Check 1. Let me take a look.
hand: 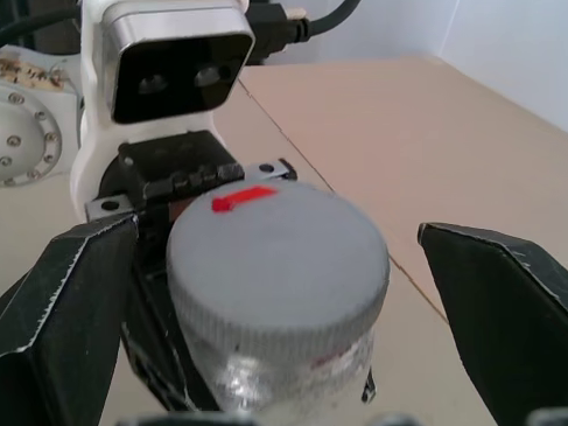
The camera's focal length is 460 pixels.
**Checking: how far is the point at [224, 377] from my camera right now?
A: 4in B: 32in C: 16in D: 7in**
A

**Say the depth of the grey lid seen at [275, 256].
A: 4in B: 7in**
A

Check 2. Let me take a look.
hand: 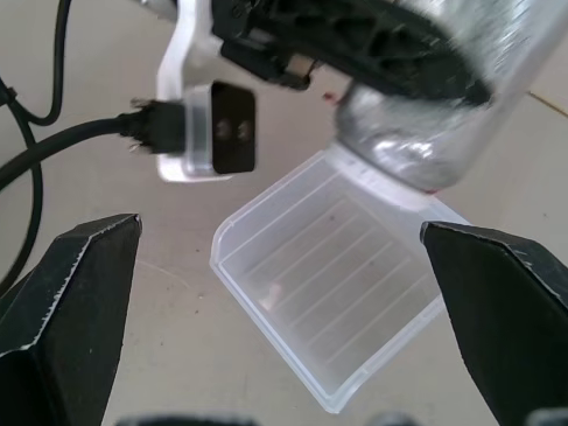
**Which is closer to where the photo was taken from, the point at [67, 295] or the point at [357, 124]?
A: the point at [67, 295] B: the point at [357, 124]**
A

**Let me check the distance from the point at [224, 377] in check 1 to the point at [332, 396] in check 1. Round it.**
1in.

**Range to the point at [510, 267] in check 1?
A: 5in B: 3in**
B

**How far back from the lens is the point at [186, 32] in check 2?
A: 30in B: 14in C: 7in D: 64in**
C

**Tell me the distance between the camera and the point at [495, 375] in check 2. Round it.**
3in.

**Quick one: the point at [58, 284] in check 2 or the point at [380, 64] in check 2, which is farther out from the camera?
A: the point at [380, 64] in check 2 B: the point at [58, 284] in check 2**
A

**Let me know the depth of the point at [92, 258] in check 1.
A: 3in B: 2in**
A

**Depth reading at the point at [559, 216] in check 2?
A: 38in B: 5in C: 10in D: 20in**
C

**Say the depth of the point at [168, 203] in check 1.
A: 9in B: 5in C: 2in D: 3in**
B

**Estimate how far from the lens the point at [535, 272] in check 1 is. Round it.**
3in.

